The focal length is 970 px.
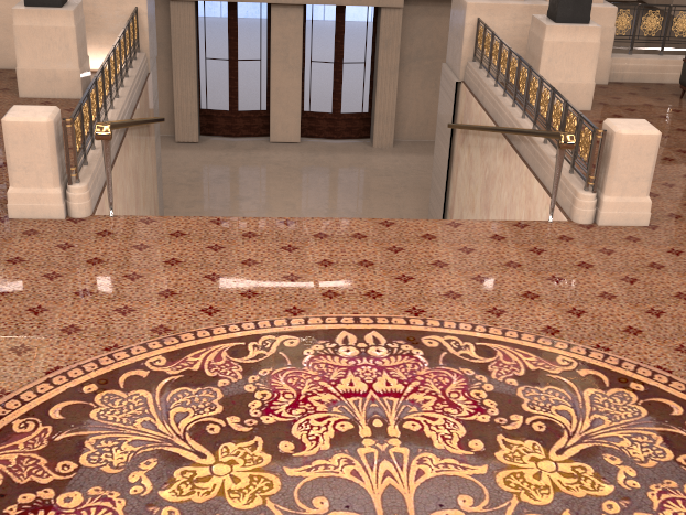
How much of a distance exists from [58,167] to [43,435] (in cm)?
326

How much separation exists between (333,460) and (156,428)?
0.99 metres

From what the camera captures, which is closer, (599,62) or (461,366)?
(461,366)

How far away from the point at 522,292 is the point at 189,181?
11.7m

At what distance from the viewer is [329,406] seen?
5.50 meters

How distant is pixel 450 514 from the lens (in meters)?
4.64

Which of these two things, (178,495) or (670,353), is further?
(670,353)

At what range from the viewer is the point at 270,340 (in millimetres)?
6198

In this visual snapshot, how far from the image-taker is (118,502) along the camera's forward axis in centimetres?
461

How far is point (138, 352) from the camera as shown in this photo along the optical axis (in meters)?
5.98

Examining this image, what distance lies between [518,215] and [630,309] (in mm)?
3235

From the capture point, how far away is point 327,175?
1845 cm

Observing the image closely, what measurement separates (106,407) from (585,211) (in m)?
4.61

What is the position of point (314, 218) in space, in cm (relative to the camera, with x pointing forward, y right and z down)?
(816, -24, -31)

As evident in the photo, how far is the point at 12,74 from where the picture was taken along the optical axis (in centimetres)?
1213

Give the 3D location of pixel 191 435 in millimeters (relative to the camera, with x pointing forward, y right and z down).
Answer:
(5172, -822, 957)

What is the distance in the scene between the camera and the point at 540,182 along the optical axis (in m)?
9.28

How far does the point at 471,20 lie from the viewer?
1261 cm

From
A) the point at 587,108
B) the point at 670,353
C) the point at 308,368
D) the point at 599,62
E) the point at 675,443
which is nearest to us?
the point at 675,443

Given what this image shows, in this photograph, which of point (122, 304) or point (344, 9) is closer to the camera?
point (122, 304)

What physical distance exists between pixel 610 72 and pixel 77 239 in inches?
325

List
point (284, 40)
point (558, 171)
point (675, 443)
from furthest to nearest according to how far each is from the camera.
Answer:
point (284, 40), point (558, 171), point (675, 443)

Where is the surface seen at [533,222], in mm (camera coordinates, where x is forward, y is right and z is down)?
(8316, 1617, -292)
